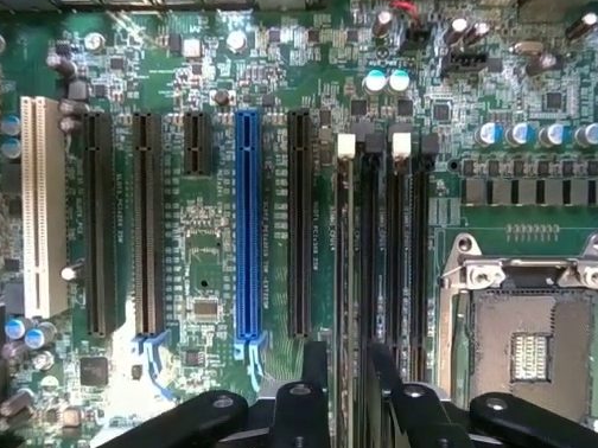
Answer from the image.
[INFO] measured distance the ram located at 347,280 to the empty processor socket located at 532,339: 80 millimeters
[INFO] pixel 152,103 depth (from camera): 192 millimeters
[INFO] the empty processor socket located at 532,339 camera distance: 189 millimeters
[INFO] camera depth of the ram located at 347,280: 191 millimeters
